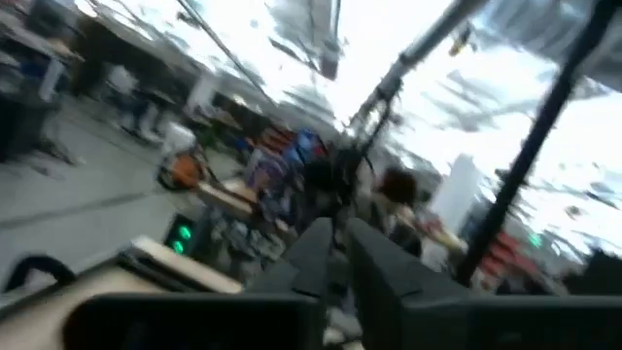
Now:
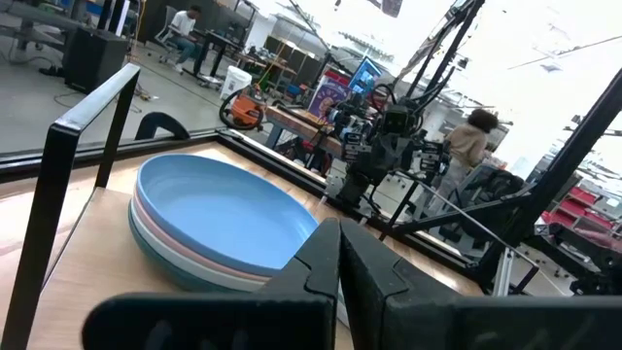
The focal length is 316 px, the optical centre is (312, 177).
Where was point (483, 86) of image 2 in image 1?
[416, 142]
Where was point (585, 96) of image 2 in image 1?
[501, 151]
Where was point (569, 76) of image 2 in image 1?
[486, 135]
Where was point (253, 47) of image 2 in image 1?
[196, 105]
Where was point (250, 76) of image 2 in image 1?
[193, 134]
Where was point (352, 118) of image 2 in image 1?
[286, 189]
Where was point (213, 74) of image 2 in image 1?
[154, 130]
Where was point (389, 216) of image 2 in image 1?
hidden
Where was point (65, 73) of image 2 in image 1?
out of view
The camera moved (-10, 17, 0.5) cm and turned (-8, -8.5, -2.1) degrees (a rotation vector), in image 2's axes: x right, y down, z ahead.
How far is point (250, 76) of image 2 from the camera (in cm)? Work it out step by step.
Same point in image 1: (193, 134)
Lens distortion: small
Without the rotation = (193, 134) rotated by (8, 8.5, 2.1) degrees = (244, 87)
Disparity in y = 87 - 76 = 11 px
Pixels from centre = 87 - 177 = -90 px
Depth = (focal length × move down - pixels from centre × move ahead) / disparity = (316 × 17 - (-90) × 0.5) / 11 = (5372 - (-45)) / 11 = 5417 / 11 = 492.5 cm
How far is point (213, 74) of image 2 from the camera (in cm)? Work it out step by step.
Same point in image 1: (154, 130)
Lens distortion: small
Without the rotation = (154, 130) rotated by (8, 8.5, 2.1) degrees = (208, 83)
Disparity in y = 83 - 74 = 9 px, too small to triangulate
Estimated depth ≈ 527.3 cm
